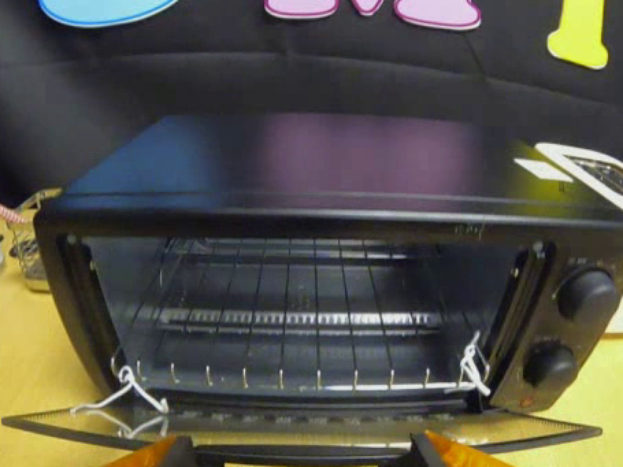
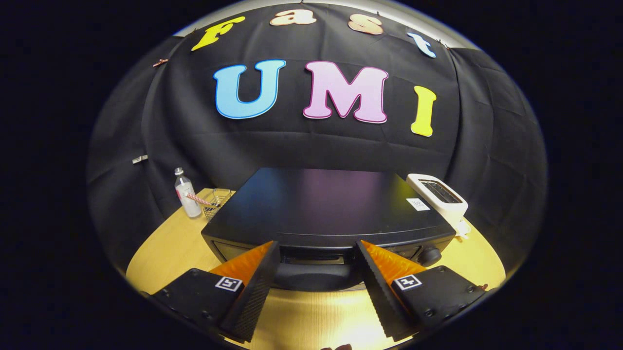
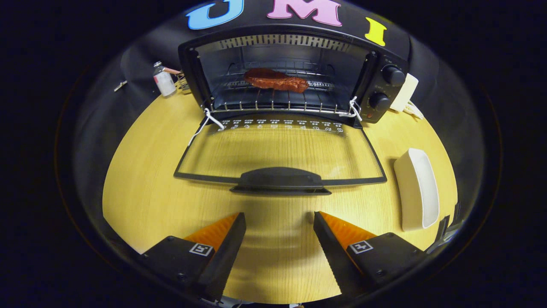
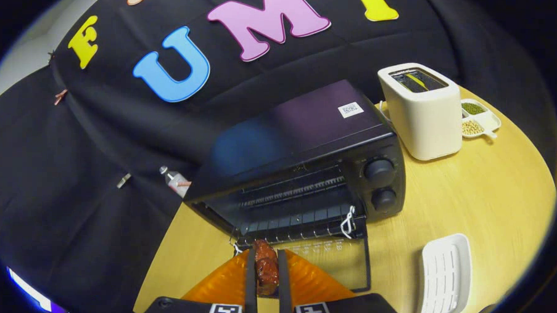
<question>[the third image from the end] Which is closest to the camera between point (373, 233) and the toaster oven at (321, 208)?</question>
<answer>point (373, 233)</answer>
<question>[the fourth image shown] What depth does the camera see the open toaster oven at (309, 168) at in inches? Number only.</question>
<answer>8.9</answer>
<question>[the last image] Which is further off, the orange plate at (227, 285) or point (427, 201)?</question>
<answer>point (427, 201)</answer>
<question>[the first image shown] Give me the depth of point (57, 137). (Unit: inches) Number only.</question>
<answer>26.6</answer>
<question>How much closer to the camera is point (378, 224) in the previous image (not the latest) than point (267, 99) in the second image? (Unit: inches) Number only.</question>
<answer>16.2</answer>
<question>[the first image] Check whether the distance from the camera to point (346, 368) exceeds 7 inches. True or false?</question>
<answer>True.</answer>
